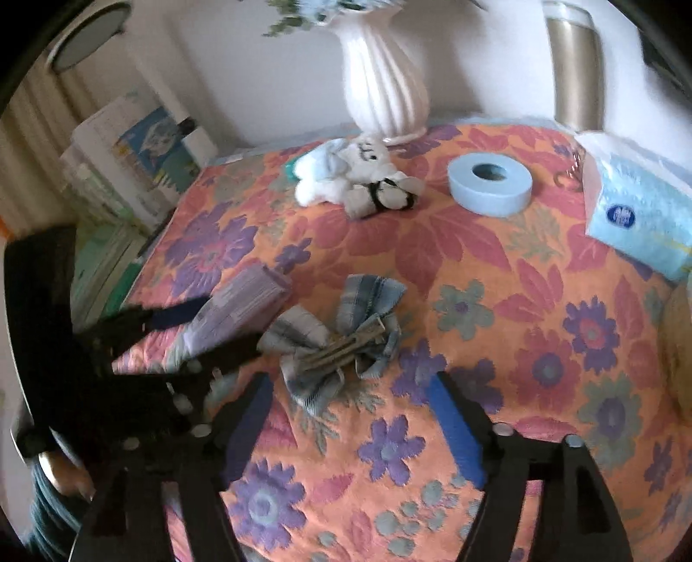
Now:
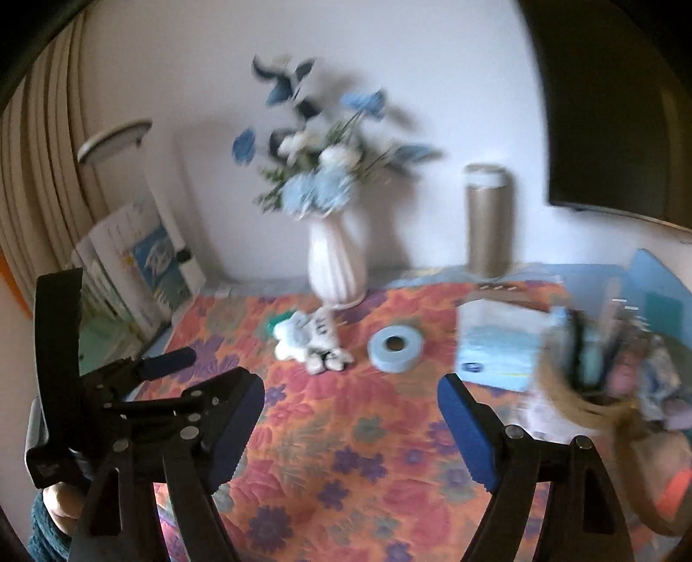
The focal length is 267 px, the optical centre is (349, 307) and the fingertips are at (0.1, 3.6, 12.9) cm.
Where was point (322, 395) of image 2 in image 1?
[373, 249]
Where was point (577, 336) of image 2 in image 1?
out of view
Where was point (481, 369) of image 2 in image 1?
[630, 222]
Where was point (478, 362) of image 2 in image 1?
[630, 207]
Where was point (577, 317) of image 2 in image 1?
out of view
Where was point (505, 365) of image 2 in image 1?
[666, 222]
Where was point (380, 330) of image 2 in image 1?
[460, 157]
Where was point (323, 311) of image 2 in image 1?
[370, 135]
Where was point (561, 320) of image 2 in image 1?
out of view
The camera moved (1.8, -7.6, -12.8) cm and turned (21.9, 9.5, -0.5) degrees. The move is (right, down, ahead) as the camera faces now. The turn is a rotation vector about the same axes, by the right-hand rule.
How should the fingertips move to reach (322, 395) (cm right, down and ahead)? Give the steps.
Match in image 1: (373, 249)
Lens distortion: too large to triangulate
Depth ≈ 31.0 cm
Right of the camera ≈ -3.2 cm
Down from the camera ≈ 10.7 cm
Offset = (right, down, depth) − fingertips = (-3.2, 10.7, 31.0) − (0.1, 3.6, 12.9) = (-3.3, 7.1, 18.1) cm
If I closed now, would that point be between the fingertips? no
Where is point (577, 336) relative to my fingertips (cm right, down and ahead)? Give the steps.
Match in image 1: out of view, so can't triangulate
Depth ≈ 13.4 cm
Right of the camera ≈ 15.9 cm
Down from the camera ≈ 2.1 cm
Offset = (right, down, depth) − fingertips = (15.9, 2.1, 13.4) − (0.1, 3.6, 12.9) = (15.8, -1.5, 0.5) cm
If I closed now, would that point be between the fingertips? no
